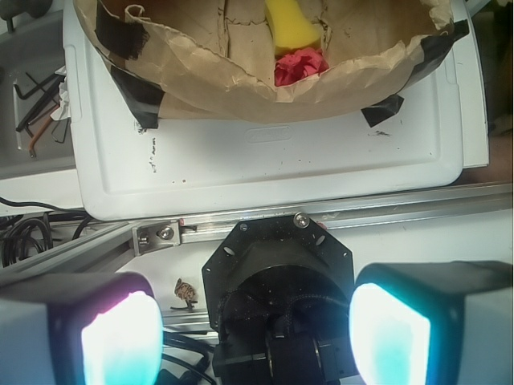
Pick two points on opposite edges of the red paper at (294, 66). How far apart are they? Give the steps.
True span ≈ 4.8 cm
Opposite edges: (274, 75), (323, 55)
Span in the image = √((323 − 274)² + (75 − 55)²) = 53 px
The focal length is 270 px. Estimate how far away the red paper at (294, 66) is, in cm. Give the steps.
Distance from the camera = focal length × true span ÷ span in the image = 270 × 4.8 ÷ 53 = 24.5 cm
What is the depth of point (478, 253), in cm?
29.4
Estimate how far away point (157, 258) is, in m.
0.332
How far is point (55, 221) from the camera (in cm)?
32.3
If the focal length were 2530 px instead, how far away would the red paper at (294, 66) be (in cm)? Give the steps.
Distance from the camera = focal length × true span ÷ span in the image = 2530 × 4.8 ÷ 53 = 229.1 cm
